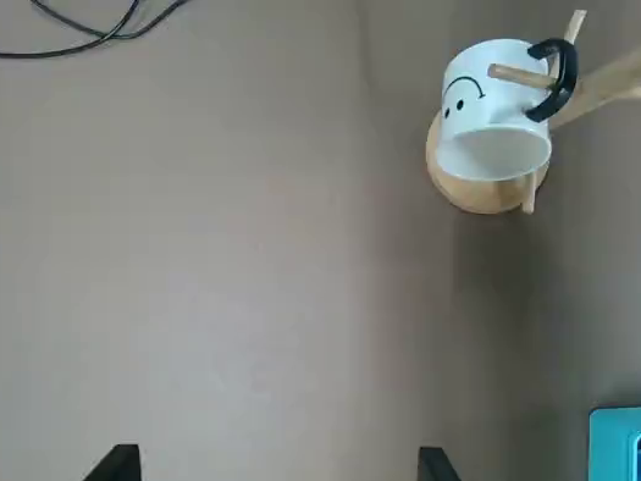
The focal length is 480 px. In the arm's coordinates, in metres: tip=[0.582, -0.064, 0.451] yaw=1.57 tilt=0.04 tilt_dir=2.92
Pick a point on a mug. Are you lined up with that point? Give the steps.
Mug: at (493, 139)
Where the gripper would land: (303, 310)
Gap right in the picture ≈ 0.161 m
Gap up in the picture ≈ 0.161 m
Picture right, in the arm's axes = (cos(yaw), sin(yaw)) = (cos(1.57), sin(1.57)) = (0.001, 1.000)
Picture up, in the arm's axes = (-sin(yaw), cos(yaw)) = (-1.000, 0.001)
Move = gap right * picture right + gap up * picture up = 0.161 * (0.001, 1.000) + 0.161 * (-1.000, 0.001) = (-0.161, 0.161) m
Goal = tip + move = (0.582, -0.064) + (-0.161, 0.161) = (0.421, 0.097) m
Length of the move = sqrt((-0.161)^2 + 0.161^2) = 0.228 m
Lined up (within 0.02 m)? 0.228 >= 0.02, so no
